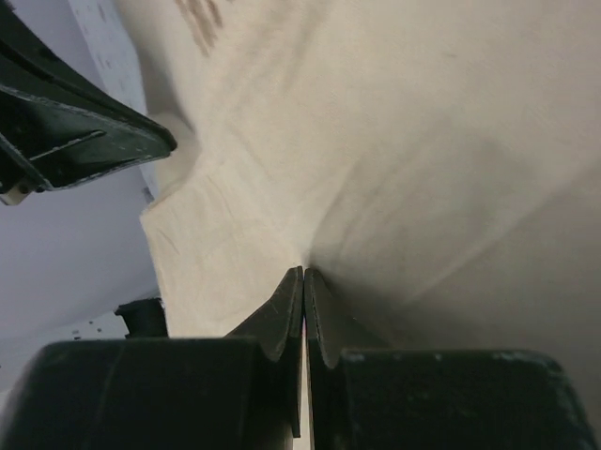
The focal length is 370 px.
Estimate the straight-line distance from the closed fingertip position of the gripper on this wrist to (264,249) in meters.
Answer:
0.029

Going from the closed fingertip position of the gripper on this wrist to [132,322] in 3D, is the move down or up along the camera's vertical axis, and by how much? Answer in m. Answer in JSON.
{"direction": "down", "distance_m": 0.120}

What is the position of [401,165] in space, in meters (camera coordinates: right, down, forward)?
(0.023, -0.016, 0.090)

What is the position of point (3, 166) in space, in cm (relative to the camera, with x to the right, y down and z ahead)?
(-17.4, -3.7, 20.9)

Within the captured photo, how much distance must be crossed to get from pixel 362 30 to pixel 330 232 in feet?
0.197

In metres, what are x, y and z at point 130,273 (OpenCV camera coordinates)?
(-0.427, 0.102, 0.882)

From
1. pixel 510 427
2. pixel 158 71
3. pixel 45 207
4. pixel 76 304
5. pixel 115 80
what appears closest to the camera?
pixel 510 427

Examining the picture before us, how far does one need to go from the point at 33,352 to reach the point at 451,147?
548 mm

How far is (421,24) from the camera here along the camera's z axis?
7.2cm

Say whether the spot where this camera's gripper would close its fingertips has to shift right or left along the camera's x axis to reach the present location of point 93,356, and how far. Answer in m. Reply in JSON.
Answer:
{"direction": "left", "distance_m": 0.018}

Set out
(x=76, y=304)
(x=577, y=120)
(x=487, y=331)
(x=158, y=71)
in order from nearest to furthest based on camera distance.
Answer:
(x=577, y=120) < (x=487, y=331) < (x=158, y=71) < (x=76, y=304)

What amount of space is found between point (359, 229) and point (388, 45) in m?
0.050

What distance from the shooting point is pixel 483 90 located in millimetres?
67

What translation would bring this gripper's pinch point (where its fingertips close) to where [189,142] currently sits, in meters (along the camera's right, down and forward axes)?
(-0.069, -0.070, 0.068)

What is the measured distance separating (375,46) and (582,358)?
0.080 metres

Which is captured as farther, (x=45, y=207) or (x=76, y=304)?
(x=76, y=304)

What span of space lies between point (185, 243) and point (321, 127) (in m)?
0.158

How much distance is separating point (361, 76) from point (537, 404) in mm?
80

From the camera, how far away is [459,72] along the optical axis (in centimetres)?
6.9

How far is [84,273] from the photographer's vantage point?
2.623ft

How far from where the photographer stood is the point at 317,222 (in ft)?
0.416

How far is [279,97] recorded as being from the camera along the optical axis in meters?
0.122

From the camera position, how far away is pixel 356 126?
0.320 ft

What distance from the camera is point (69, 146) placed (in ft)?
0.685

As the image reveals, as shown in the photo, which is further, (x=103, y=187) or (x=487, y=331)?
(x=103, y=187)

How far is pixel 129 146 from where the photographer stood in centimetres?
20.4

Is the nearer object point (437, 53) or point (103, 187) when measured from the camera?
point (437, 53)
